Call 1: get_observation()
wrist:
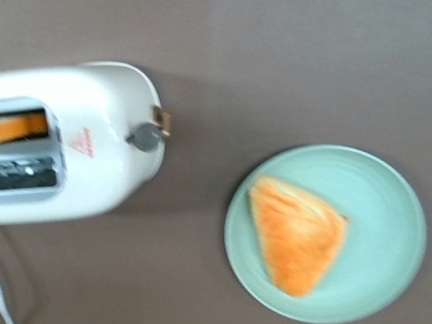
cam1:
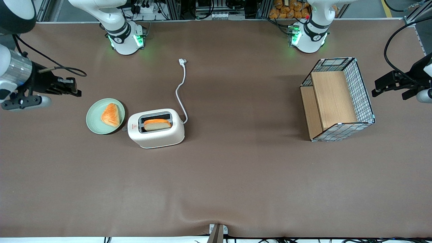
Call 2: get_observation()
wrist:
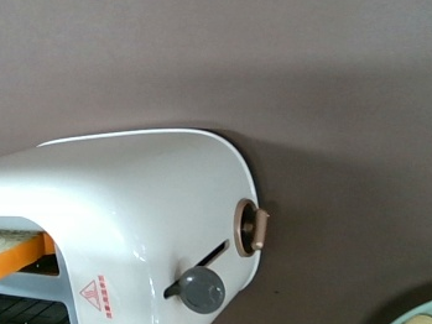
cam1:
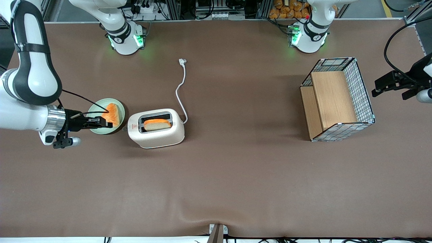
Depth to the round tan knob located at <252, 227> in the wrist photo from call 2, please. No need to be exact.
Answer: around 13 inches
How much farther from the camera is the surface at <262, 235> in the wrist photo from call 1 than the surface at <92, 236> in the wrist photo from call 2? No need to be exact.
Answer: 11 inches
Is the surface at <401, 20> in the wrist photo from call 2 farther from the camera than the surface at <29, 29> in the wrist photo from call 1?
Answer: no
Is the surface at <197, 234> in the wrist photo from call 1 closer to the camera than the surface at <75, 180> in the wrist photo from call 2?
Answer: no
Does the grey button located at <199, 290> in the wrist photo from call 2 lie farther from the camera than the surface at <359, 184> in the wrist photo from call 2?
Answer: no
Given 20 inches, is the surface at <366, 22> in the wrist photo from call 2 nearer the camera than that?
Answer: yes
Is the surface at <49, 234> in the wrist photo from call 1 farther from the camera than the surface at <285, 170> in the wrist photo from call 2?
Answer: yes
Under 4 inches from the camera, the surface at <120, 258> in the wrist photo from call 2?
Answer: no
